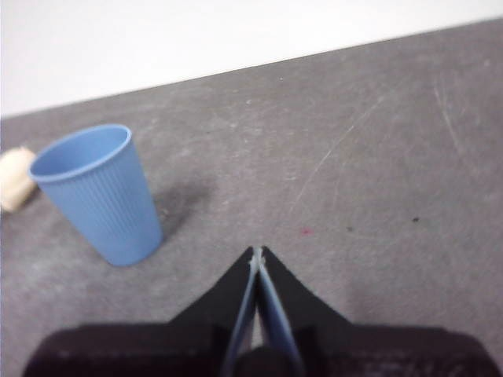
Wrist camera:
gripper advance to level with the cup at (88, 172) (centimeters):
12.8
the cup at (88, 172) left/right of gripper:
left
